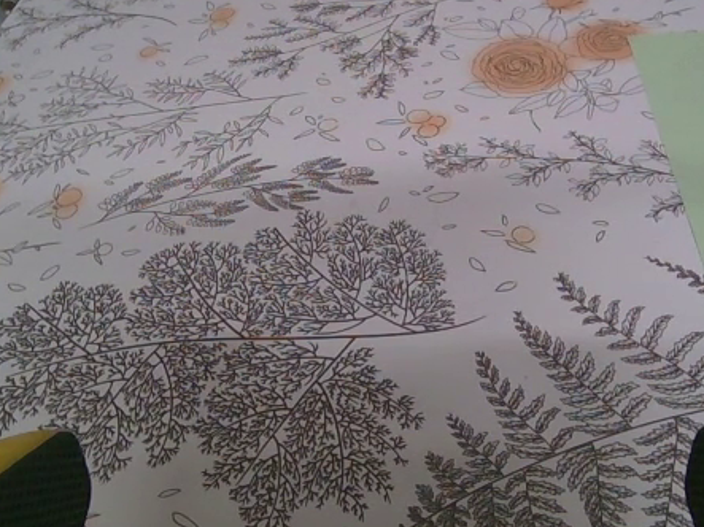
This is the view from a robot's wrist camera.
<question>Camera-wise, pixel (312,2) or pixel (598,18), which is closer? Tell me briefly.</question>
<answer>Looks like pixel (598,18).</answer>
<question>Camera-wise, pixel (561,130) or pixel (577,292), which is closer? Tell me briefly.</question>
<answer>Looks like pixel (577,292).</answer>
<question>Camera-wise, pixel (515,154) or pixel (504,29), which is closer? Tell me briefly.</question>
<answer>Looks like pixel (515,154).</answer>
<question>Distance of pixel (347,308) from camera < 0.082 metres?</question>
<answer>no</answer>
